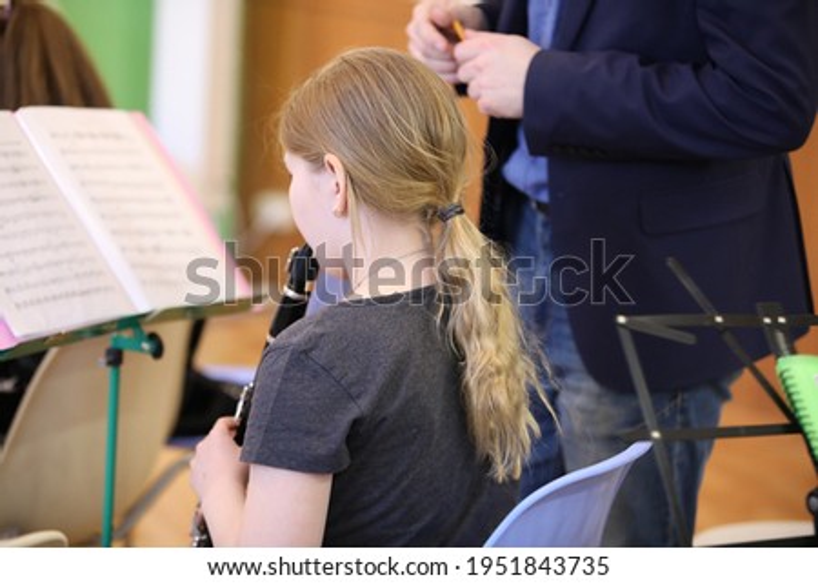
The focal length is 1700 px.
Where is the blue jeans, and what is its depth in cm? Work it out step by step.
Location: (604, 408)
Edge pixels: (506, 219), (684, 543)
Span in pixels = √((684 − 506)² + (543 − 219)²) = 370 px
Physical span ≈ 52.8 cm
Distance = focal length × physical span / span in pixels = 1700 × 52.8 / 370 = 242.6 cm
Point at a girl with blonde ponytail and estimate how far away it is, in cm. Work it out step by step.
Location: (388, 346)
Edge pixels: (366, 543), (402, 55)
Span in pixels = √((402 − 366)² + (543 − 55)²) = 489 px
Physical span ≈ 58.3 cm
Distance = focal length × physical span / span in pixels = 1700 × 58.3 / 489 = 202.7 cm
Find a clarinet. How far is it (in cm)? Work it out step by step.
Location: (279, 324)
Edge pixels: (195, 546), (308, 248)
Span in pixels = √((308 − 195)² + (546 − 248)²) = 319 px
Physical span ≈ 41.7 cm
Distance = focal length × physical span / span in pixels = 1700 × 41.7 / 319 = 222.2 cm
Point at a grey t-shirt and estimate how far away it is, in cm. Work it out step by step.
Location: (377, 426)
Edge pixels: (300, 321), (468, 543)
Span in pixels = √((468 − 300)² + (543 − 321)²) = 278 px
Physical span ≈ 32.4 cm
Distance = focal length × physical span / span in pixels = 1700 × 32.4 / 278 = 198.1 cm
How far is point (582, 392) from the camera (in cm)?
240.0
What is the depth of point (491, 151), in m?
2.404
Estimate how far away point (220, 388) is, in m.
3.328
